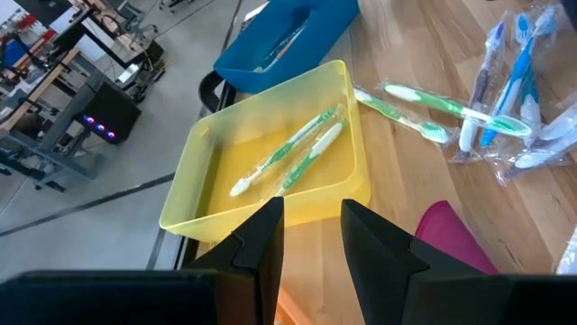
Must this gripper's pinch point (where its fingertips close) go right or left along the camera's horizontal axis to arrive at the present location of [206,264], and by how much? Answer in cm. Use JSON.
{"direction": "left", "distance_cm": 2.7}

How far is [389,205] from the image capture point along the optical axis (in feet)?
0.946

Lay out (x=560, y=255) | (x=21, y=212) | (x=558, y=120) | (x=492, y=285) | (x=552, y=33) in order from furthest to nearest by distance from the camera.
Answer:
(x=21, y=212) → (x=552, y=33) → (x=558, y=120) → (x=560, y=255) → (x=492, y=285)

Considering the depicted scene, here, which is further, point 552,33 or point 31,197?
point 31,197

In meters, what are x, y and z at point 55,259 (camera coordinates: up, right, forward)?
(-0.782, -1.945, 2.386)

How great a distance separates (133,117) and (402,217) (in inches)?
138.29

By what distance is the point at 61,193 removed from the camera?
3127 millimetres

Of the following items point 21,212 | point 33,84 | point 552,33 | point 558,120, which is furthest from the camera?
point 21,212

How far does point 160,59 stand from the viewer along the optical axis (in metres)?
4.170

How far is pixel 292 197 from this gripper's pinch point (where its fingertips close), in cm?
16.8

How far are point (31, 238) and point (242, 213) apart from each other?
364.5 centimetres

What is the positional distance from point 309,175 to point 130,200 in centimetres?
237.0

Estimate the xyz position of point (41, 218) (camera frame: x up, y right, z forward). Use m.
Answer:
(-0.557, -2.621, 3.030)

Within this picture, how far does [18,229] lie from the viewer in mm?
3155

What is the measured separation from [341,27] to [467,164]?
35.0 centimetres

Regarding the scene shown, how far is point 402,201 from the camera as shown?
0.283m

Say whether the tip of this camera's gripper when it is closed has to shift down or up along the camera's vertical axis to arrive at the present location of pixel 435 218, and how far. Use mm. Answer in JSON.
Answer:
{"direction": "down", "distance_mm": 26}

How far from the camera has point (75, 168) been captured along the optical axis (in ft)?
9.445

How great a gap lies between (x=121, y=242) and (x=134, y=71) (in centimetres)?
252.4

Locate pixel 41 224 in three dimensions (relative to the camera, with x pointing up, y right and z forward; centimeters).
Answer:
(-60.3, -252.9, 293.4)

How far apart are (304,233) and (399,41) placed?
0.313 m

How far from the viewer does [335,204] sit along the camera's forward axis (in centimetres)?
28.9

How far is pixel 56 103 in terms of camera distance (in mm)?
2939

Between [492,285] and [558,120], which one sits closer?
[492,285]

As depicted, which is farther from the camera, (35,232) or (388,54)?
(35,232)

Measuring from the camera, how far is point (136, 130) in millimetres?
3120

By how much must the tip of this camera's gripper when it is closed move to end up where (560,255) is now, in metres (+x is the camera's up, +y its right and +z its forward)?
(-0.044, 0.177, 0.090)
